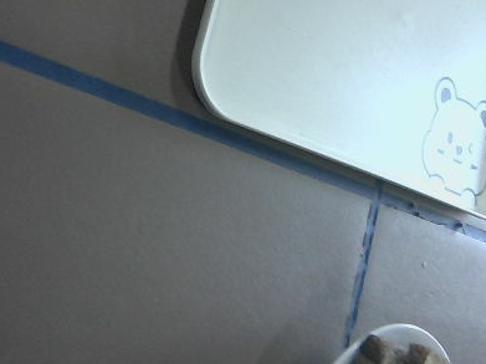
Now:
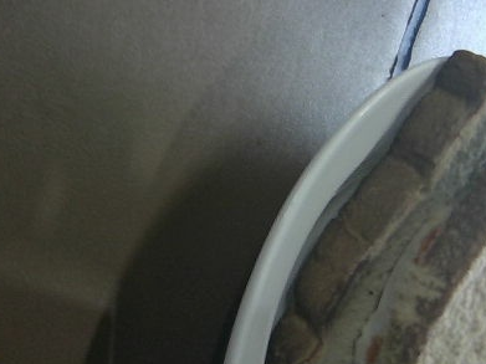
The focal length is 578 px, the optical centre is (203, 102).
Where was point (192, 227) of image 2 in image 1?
out of view
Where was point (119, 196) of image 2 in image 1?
out of view
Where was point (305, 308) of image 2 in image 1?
out of view
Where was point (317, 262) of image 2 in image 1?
out of view
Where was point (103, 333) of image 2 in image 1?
out of view
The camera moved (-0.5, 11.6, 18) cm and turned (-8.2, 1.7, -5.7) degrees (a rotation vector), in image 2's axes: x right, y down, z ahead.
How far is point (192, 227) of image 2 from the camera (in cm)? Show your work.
Same point in image 1: out of view, so can't triangulate
Estimated depth ≈ 17.3 cm
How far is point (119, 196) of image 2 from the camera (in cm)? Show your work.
Same point in image 1: out of view, so can't triangulate
Estimated depth ≈ 15.5 cm
